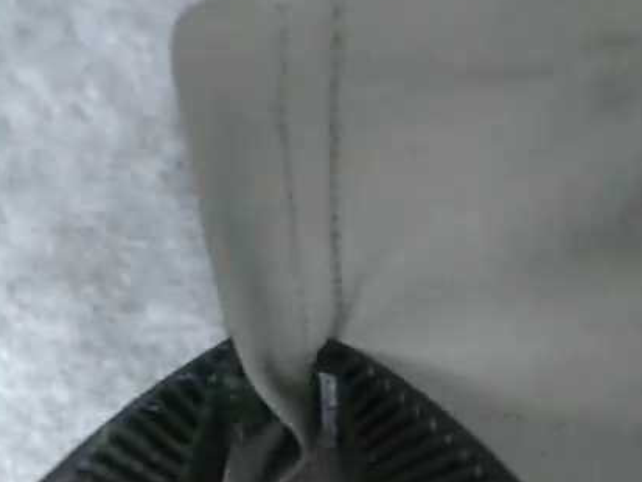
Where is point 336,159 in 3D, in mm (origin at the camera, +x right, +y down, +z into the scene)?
(3, -15, 126)

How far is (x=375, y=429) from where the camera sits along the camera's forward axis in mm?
106

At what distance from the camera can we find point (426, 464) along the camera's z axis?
9.8cm

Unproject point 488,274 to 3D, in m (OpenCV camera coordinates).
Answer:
(0.031, 0.006, 0.132)

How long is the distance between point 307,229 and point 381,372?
0.030m

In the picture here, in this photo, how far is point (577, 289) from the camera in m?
0.132

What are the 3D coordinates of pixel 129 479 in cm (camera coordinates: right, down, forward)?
(-2.6, 3.2, 9.4)

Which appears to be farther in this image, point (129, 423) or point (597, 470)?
point (597, 470)

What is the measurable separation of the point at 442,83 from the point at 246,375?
0.200 feet

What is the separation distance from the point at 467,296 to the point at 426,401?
30mm

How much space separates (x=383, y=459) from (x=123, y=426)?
38 mm

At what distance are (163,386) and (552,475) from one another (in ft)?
0.267

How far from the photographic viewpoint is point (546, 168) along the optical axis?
4.95 inches

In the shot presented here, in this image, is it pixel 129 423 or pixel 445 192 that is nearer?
pixel 129 423

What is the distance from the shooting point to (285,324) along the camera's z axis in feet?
0.440

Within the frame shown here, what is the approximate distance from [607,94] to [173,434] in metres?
0.090

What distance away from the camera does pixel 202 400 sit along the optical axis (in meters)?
0.112

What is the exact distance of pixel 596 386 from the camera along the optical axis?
0.451ft

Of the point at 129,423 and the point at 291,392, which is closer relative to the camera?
the point at 129,423

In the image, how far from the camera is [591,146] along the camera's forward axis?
125mm

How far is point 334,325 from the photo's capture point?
136 mm
